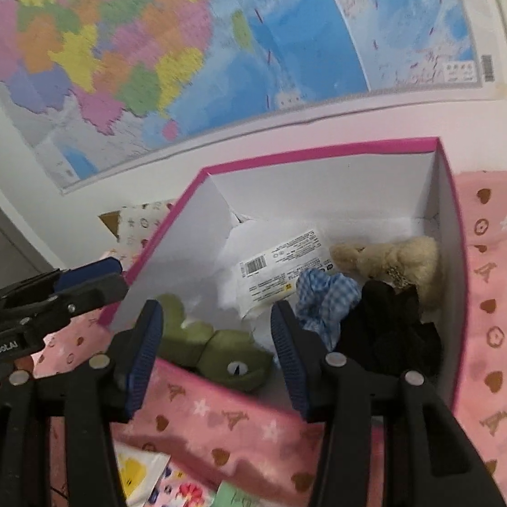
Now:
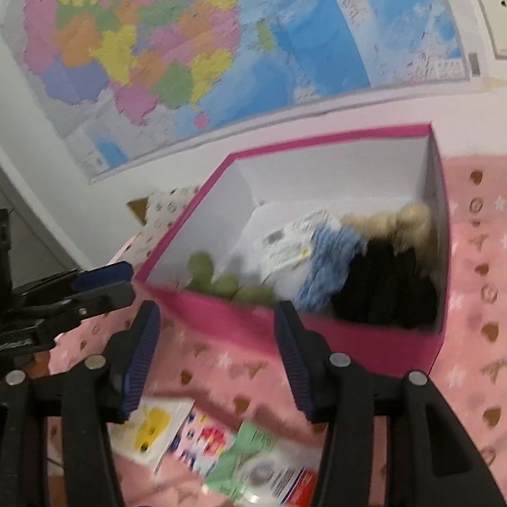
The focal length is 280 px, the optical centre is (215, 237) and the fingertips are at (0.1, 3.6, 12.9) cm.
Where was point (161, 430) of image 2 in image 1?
[138, 482]
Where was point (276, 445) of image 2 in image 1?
out of view
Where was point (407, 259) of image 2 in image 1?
[408, 303]
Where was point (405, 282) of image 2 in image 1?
[406, 330]
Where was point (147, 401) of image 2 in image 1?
[122, 449]
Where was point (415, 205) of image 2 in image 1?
[420, 240]
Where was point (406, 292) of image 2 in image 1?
[408, 342]
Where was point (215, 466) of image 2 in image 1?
out of view
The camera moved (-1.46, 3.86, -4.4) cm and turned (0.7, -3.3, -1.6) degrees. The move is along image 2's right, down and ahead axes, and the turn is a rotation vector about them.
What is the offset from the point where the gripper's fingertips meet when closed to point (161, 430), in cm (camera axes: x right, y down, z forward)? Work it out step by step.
In image 1: (138, 482)
Lens distortion: too large to triangulate
Depth by eye ≈ 21.5 cm
Right of the camera ≈ -5.1 cm
Down from the camera ≈ 18.2 cm
From the fingertips = (right, down, depth) − fingertips = (-5.1, 18.2, 21.5) − (0.1, 3.6, 12.9) = (-5.2, 14.6, 8.6) cm
Is that point where the fingertips would close? no
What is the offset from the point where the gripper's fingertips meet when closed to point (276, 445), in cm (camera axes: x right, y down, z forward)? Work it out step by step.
In image 1: out of view, so can't triangulate
Depth by eye ≈ 17.0 cm
Right of the camera ≈ 4.8 cm
Down from the camera ≈ 16.2 cm
From the fingertips = (right, down, depth) − fingertips = (4.8, 16.2, 17.0) − (0.1, 3.6, 12.9) = (4.7, 12.6, 4.1) cm
Is that point where the fingertips would close? no
